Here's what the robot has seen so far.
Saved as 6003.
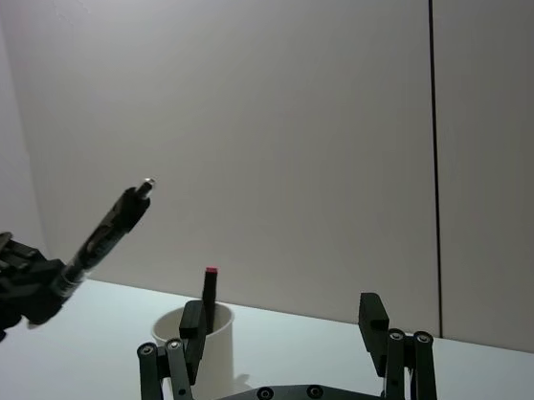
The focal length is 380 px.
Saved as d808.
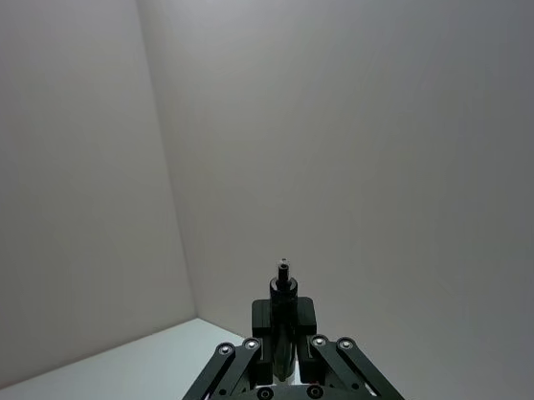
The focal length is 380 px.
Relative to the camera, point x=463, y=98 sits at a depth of 344 mm.
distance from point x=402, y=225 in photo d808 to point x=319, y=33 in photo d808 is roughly 257 mm
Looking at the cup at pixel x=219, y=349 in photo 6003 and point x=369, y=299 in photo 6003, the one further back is the cup at pixel x=219, y=349 in photo 6003.
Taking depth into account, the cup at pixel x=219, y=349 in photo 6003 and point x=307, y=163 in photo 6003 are 304 mm apart.
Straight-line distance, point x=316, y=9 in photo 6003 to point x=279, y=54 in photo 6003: 81 mm.
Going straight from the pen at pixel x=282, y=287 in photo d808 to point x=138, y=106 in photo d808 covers 783 mm.
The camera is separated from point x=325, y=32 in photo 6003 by 519 mm.
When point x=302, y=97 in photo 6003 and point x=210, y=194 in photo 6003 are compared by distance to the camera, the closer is point x=302, y=97 in photo 6003.
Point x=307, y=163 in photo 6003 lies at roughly 575 mm from the camera.
